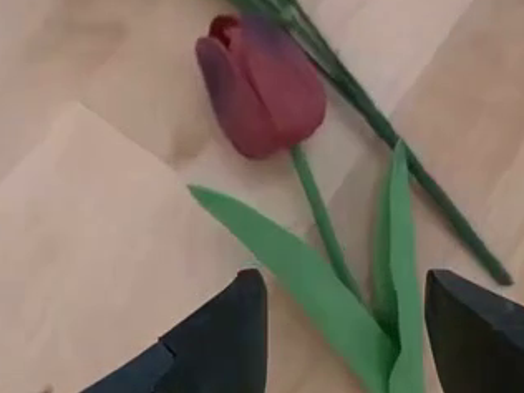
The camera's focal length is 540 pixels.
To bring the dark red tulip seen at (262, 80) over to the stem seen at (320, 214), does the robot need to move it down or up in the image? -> down
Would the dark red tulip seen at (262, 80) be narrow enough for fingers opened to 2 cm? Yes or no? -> no
